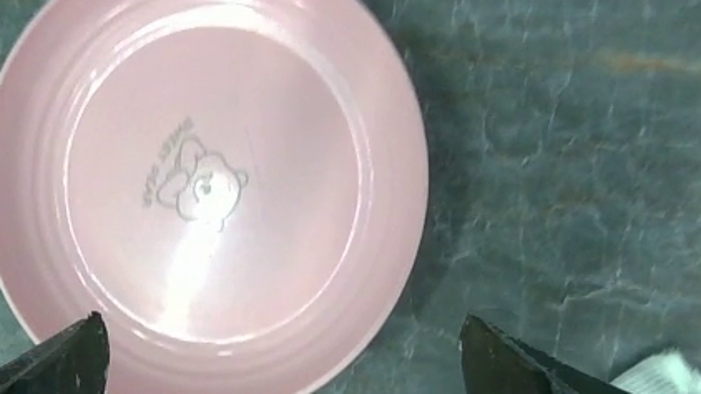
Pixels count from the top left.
**Question:** lateral delta fingertips to the small white cloth near [666, 381]
[centimeters] Answer in a sentence.
**Answer:** The left-right offset of the small white cloth near [666, 381] with respect to the end effector is 14.3 centimetres right.

**Question:** Does aligning the hand with the pink plate near [205, 165] involve moving right? Return a boolean.
**Answer:** false

**Question:** Along the gripper's pointing direction, how far is the fingertip plane from the pink plate near [205, 165] in centimeters? Answer in a sentence.
**Answer:** Moving straight along its axis, the tool tip reaches the level of the pink plate near [205, 165] after 13.3 centimetres.

